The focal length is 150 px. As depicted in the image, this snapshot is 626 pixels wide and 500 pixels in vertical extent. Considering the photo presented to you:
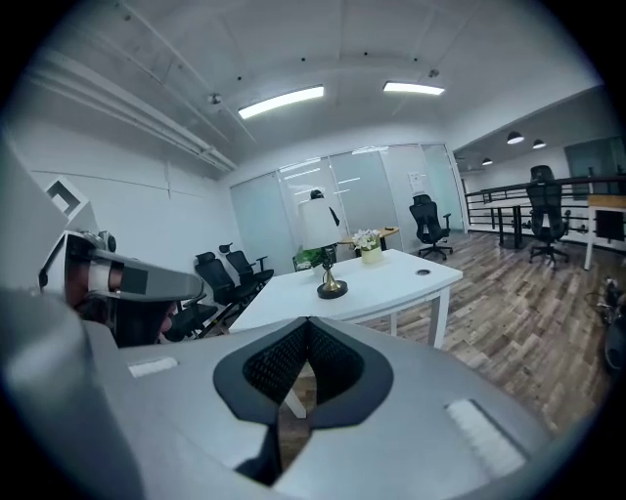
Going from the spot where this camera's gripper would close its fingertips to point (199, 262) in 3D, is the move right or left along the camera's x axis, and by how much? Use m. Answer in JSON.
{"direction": "left", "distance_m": 1.575}

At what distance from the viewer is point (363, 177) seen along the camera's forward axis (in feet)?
8.212

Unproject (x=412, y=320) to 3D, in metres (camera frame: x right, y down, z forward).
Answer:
(0.877, 0.645, 1.075)

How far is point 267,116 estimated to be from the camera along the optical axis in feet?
7.577

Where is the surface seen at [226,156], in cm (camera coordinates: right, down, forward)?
(-180.0, -190.8, 255.1)

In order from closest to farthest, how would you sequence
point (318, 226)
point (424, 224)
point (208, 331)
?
point (318, 226) < point (208, 331) < point (424, 224)

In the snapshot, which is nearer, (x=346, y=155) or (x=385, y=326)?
(x=385, y=326)

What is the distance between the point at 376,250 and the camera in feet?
2.534

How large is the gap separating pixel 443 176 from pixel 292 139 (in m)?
3.256

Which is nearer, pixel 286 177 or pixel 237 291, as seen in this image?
pixel 237 291

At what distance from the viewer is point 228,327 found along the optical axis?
5.522 ft

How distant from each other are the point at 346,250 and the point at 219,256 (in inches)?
88.83

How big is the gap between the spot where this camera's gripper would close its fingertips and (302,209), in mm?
437

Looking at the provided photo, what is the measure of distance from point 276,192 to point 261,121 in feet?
5.260

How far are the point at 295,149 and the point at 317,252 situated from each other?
8.522 feet

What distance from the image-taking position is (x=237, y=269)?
7.588 feet

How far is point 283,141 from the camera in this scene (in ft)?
8.096

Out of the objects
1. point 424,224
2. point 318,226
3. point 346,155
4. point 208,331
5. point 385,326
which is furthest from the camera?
point 346,155

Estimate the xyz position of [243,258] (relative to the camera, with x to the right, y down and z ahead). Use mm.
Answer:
(-1303, 202, 2623)

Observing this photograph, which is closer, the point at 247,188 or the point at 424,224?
the point at 424,224

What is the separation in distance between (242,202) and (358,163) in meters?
2.366

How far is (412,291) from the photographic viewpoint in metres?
0.408

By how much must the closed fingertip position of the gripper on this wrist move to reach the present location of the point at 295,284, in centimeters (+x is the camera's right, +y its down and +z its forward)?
(-8.0, 14.2, 65.3)

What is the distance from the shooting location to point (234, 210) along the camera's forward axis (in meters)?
2.739

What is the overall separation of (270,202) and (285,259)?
1124mm

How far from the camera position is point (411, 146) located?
2.341m

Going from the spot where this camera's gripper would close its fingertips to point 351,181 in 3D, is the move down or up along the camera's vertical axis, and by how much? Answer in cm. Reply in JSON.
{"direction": "up", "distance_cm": 127.3}
